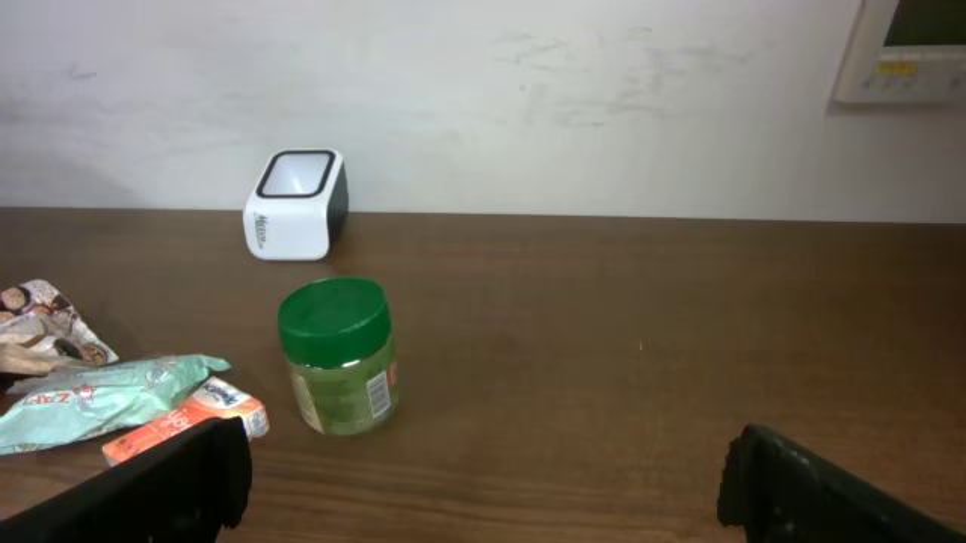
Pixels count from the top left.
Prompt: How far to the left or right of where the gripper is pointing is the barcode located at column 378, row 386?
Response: Left: 0.064 meters.

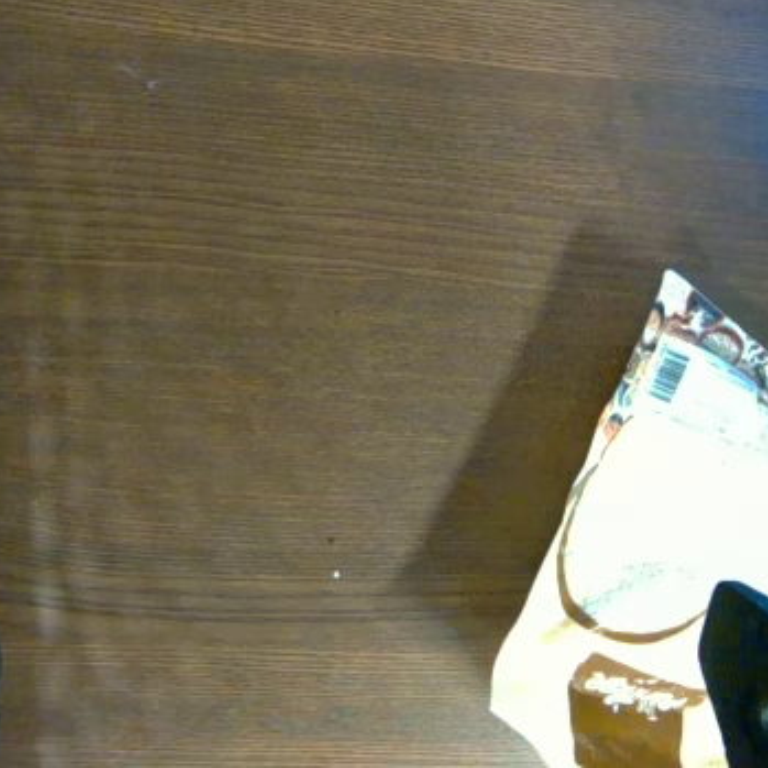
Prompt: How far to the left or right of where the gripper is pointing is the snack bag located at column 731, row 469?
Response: Right: 0.167 meters.

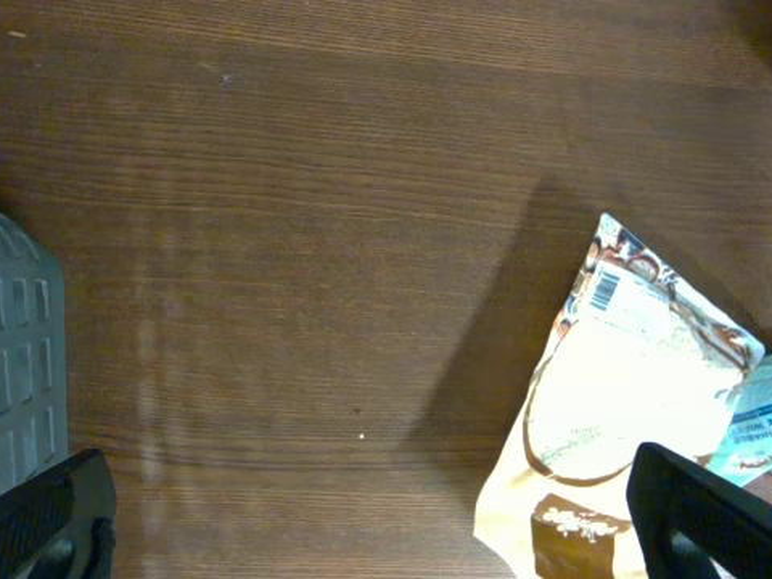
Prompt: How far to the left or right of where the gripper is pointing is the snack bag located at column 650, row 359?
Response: Right: 0.167 meters.

